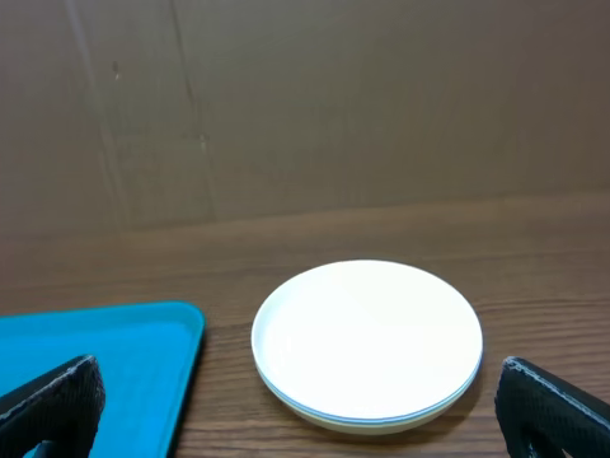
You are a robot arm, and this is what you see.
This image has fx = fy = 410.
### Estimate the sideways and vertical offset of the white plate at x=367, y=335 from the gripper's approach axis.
It's 6.0 centimetres right and 16.3 centimetres down in the gripper's frame.

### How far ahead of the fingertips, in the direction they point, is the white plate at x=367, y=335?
21.6 centimetres in the pointing direction.

